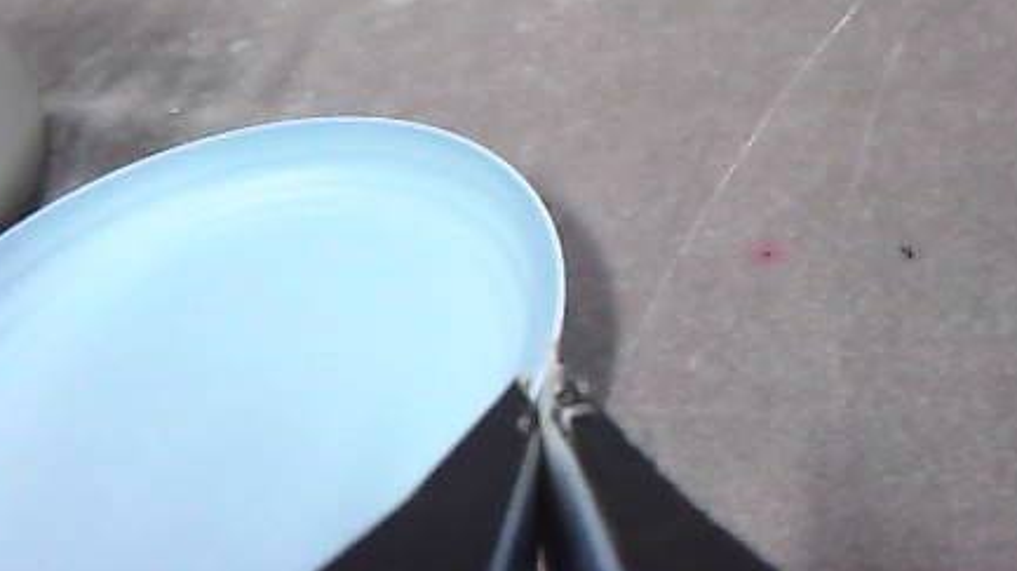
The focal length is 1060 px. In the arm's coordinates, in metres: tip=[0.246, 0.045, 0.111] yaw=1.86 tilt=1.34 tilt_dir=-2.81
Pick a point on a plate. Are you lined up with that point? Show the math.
Plate: pixel (205, 367)
Spot straight below the gripper: below the image
Error right in the image ≈ -0.114 m
Error up in the image ≈ 0.123 m
Image right, in the arm's axes = (cos(yaw), sin(yaw)) = (cos(1.86), sin(1.86)) = (-0.285, 0.958)
Image up, in the arm's axes = (-sin(yaw), cos(yaw)) = (-0.958, -0.285)
Move = error right × image right + error up × image up = -0.114 × (-0.285, 0.958) + 0.123 × (-0.958, -0.285) = (-0.085, -0.144) m
Target = tip + move = (0.246, 0.045) + (-0.085, -0.144) = (0.161, -0.099) m
Length of the move = √((-0.085)² + (-0.144)²) = 0.167 m
Lined up (within 0.02 m)? 0.167 ≥ 0.02, so no
